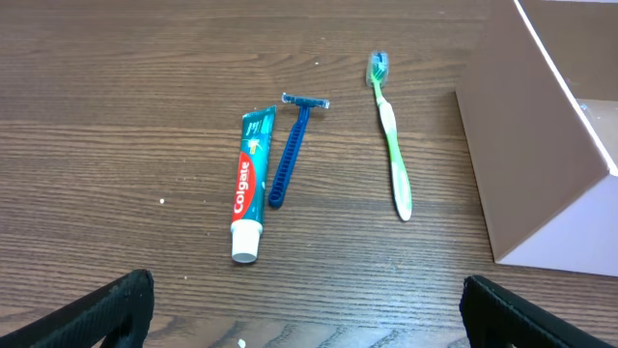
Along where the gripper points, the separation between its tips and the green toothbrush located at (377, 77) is 25.1 centimetres.
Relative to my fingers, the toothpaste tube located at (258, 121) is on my left.
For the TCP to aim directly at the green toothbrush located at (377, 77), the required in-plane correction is 6.6 centimetres right and 2.2 centimetres up.
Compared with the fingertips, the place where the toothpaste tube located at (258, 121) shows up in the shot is higher.
